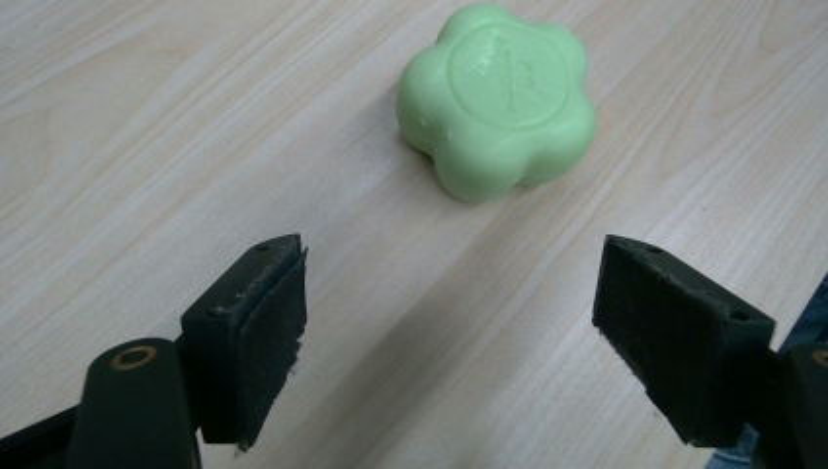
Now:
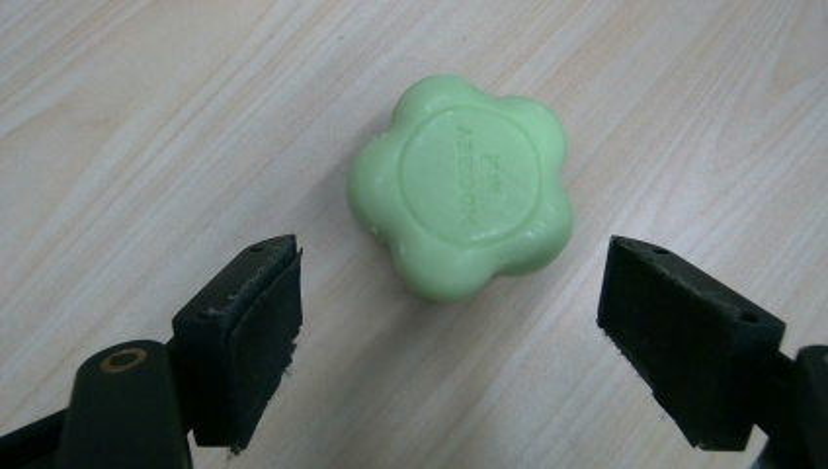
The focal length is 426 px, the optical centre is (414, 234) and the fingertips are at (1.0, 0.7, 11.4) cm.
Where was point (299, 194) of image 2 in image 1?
[348, 117]
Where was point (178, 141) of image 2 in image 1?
[242, 70]
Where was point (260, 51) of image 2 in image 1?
[317, 2]
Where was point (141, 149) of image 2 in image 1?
[208, 75]
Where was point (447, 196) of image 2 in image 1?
[490, 90]
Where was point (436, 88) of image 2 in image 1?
[478, 11]
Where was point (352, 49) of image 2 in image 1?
[397, 4]
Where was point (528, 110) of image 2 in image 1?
[556, 30]
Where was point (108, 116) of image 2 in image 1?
[181, 47]
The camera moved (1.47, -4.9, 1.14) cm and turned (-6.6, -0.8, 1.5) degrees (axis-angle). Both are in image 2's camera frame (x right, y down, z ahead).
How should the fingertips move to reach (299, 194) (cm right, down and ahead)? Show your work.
Same point in image 1: (348, 117)
Lens distortion: small
Without the rotation = (348, 117) rotated by (6.6, 0.8, -1.5) degrees = (348, 64)
Parallax in y = 64 − 194 = -130 px
Pixels from centre = 64 − 234 = -170 px
Depth = (focal length × move down − pixels from centre × move ahead) / parallax = (426 × (-4.9) − (-170) × 1.14) / (-130) = (-2087.4 − (-193.8)) / (-130) = -1893.6 / (-130) = 14.6 cm
Right of the camera = (x − centre x) × depth / focal length = (299 − 414) × 14.6 / 426 = -3.9 cm
Down from the camera = (y − centre y) × depth / focal length = (194 − 234) × 14.6 / 426 = -1.4 cm
From the fingertips = (right, down, depth) − fingertips = (-3.9, -1.4, 14.6) − (1.0, 0.7, 11.4) = (-4.9, -2.1, 3.2) cm
Between the fingers? no
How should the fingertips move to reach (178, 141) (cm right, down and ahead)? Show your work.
Same point in image 1: (242, 70)
Lens distortion: small
Without the rotation = (242, 70) rotated by (6.6, 0.8, -1.5) degrees = (235, 17)
Parallax in y = 17 − 141 = -124 px
Pixels from centre = 17 − 234 = -217 px
Depth = (focal length × move down − pixels from centre × move ahead) / parallax = (426 × (-4.9) − (-217) × 1.14) / (-124) = (-2087.4 − (-247.38)) / (-124) = -1840.02 / (-124) = 14.8 cm
Right of the camera = (x − centre x) × depth / focal length = (178 − 414) × 14.8 / 426 = -8.2 cm
Down from the camera = (y − centre y) × depth / focal length = (141 − 234) × 14.8 / 426 = -3.2 cm
From the fingertips = (right, down, depth) − fingertips = (-8.2, -3.2, 14.8) − (1.0, 0.7, 11.4) = (-9.2, -3.9, 3.4) cm
Between the fingers? no
